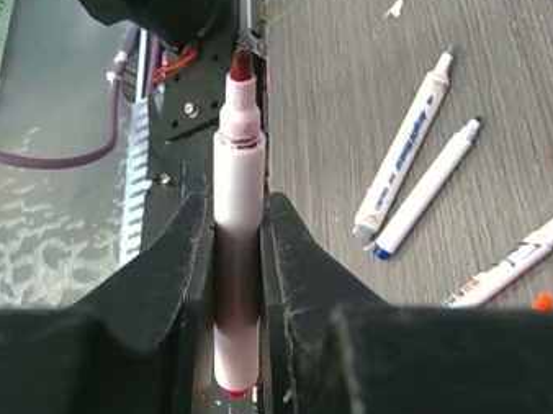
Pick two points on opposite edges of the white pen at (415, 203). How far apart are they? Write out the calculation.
Physical span ≈ 8.4 cm
Opposite edges: (377, 257), (478, 118)
Apparent span = √((478 - 377)² + (257 - 118)²) = 172 px
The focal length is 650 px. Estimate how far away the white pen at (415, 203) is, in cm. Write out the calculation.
Depth = focal length × physical span / apparent span = 650 × 8.4 / 172 = 31.7 cm
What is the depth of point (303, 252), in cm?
10.2
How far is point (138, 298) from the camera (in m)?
0.08
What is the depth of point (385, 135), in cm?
35.0
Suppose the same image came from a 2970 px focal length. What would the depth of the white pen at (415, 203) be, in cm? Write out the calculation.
Depth = focal length × physical span / apparent span = 2970 × 8.4 / 172 = 145.0 cm
